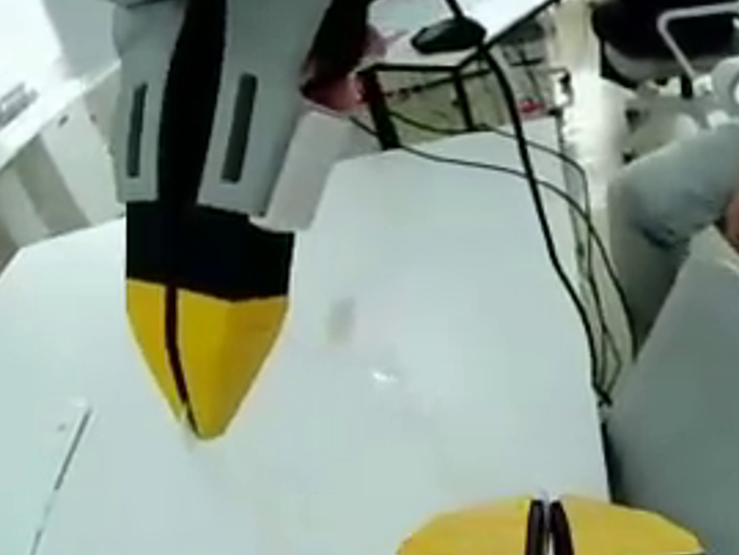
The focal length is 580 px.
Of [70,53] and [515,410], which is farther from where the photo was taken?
[70,53]

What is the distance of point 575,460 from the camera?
0.383 metres

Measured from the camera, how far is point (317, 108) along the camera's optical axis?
5.50 inches

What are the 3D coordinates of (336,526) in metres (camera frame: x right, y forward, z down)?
(-0.035, 0.419, 0.189)

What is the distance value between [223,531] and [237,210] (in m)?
0.397

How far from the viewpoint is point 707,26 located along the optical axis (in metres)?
1.418

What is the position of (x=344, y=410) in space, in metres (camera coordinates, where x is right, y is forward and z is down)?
(-0.025, 0.504, 0.116)

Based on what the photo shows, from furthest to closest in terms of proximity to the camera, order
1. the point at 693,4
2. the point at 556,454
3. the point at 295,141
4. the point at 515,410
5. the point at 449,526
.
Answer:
the point at 693,4, the point at 515,410, the point at 556,454, the point at 295,141, the point at 449,526

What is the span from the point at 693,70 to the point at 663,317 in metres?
1.520

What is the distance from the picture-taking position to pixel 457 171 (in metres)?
0.736

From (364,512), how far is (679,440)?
0.238 m

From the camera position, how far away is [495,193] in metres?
0.667

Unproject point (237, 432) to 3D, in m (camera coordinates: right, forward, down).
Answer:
(-0.131, 0.533, 0.146)

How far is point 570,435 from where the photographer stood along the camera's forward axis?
0.399m

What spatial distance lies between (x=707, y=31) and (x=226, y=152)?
1.799 metres

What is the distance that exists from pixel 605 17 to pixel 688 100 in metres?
0.427

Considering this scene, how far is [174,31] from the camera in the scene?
153 mm

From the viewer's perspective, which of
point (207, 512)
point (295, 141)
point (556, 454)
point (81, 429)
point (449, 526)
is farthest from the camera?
point (81, 429)

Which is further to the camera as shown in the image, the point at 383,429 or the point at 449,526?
the point at 383,429

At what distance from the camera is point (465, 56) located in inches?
26.71

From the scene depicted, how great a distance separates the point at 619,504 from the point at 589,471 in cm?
3.3

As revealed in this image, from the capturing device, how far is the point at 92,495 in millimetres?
536

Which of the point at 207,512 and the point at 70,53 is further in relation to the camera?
the point at 70,53
